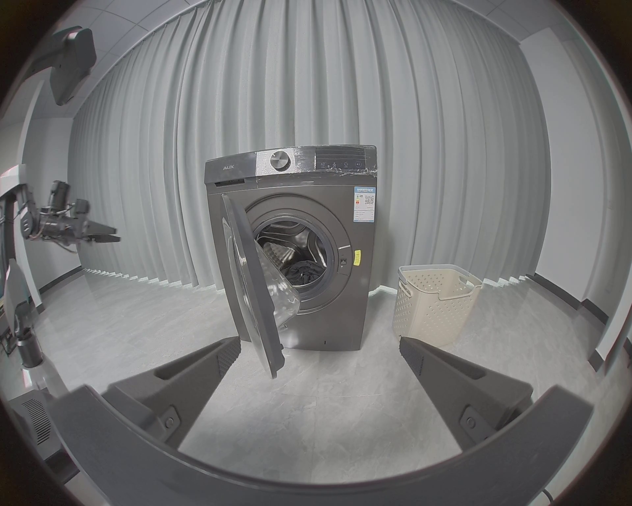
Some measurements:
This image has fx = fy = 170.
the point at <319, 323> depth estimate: 67.2 cm.
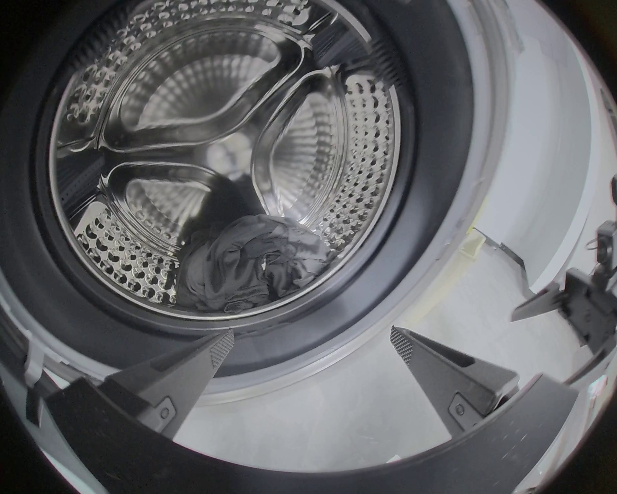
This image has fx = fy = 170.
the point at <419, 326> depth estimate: 53.4 cm.
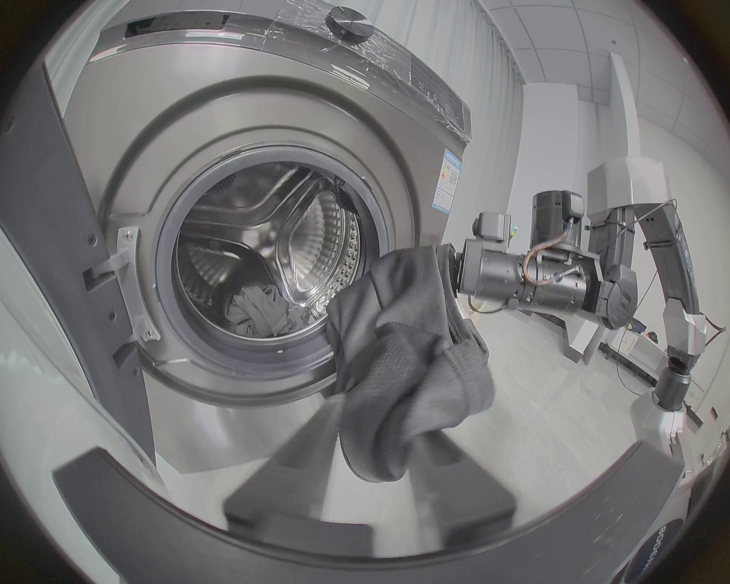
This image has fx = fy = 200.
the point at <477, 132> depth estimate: 107.5 cm.
